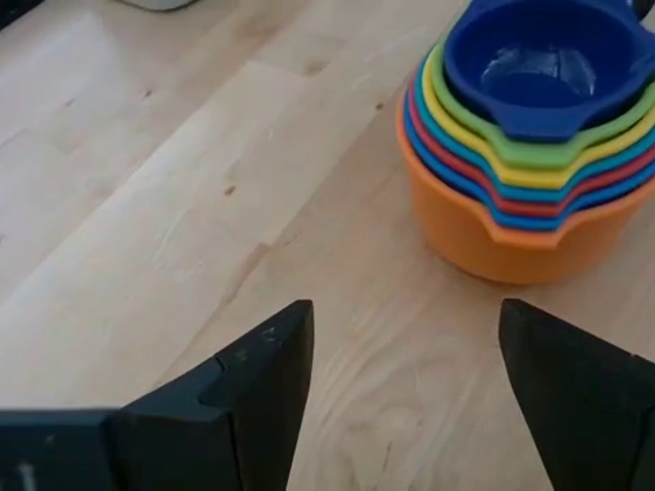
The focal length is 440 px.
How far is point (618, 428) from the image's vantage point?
0.196 ft

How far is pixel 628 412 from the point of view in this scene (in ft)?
0.189

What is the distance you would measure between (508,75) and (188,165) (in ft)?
0.508

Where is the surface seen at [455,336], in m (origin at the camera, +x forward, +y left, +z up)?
(0.153, -0.045, -0.032)

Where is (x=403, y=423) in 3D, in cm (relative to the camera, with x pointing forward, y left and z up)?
(14.1, -2.5, -5.8)

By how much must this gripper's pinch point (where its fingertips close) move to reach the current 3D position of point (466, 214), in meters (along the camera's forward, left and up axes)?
(0.016, -0.021, 0.029)

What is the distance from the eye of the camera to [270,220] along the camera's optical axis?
7.73 inches

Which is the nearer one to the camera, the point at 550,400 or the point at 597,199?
the point at 550,400

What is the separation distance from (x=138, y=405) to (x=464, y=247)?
108 mm

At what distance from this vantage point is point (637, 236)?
158 mm

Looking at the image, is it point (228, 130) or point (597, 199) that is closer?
point (597, 199)

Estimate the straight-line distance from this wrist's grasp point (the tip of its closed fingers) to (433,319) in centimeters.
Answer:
5.4

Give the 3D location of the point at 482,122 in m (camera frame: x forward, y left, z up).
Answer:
(0.113, -0.041, 0.032)

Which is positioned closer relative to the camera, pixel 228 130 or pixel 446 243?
pixel 446 243

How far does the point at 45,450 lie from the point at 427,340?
131 mm

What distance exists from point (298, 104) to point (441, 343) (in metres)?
0.146

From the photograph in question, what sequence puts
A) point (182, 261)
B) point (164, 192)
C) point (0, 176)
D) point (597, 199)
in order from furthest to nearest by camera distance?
point (0, 176) → point (164, 192) → point (182, 261) → point (597, 199)

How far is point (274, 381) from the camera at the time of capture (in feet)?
0.260

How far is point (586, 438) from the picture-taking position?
6.8cm

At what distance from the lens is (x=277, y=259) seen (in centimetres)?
18.5

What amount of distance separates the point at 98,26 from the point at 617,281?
0.349m

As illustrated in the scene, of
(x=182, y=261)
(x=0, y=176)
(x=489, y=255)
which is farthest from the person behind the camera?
(x=0, y=176)

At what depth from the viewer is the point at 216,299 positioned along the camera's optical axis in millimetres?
180

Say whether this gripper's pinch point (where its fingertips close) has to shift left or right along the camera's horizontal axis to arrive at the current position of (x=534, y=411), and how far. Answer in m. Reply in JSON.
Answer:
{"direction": "right", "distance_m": 0.023}

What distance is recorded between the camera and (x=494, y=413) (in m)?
0.137

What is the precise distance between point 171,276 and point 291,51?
150 millimetres

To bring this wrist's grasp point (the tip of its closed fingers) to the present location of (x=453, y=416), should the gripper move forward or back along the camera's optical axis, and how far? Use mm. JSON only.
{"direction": "forward", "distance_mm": 31}
